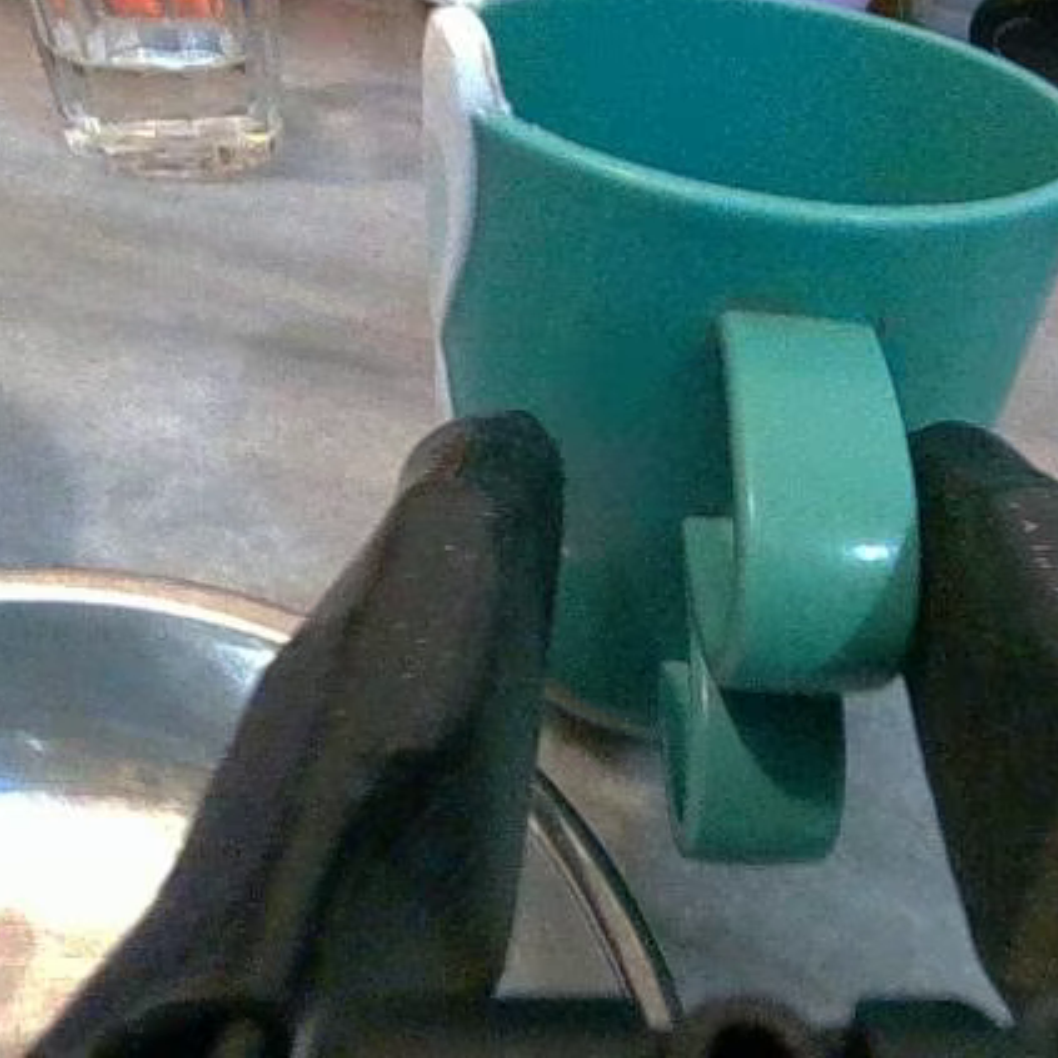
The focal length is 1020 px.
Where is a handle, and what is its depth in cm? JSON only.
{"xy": [801, 581], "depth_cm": 7.7}
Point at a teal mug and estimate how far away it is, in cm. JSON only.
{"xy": [751, 238], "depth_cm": 9.3}
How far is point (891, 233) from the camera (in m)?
0.09
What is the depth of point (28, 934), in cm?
11.3
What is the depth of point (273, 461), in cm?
19.6
